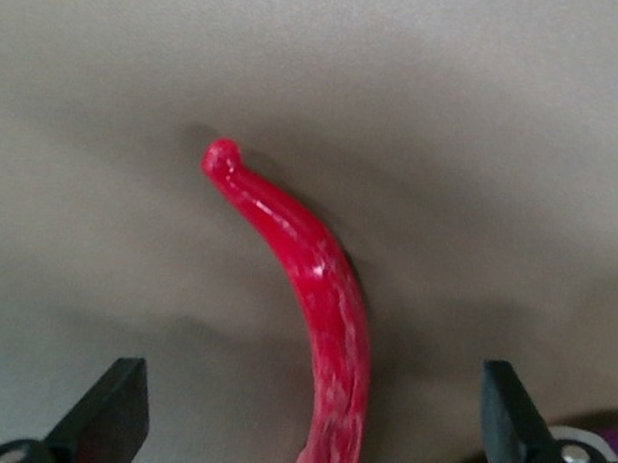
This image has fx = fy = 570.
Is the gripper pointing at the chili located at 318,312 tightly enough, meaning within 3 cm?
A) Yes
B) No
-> A
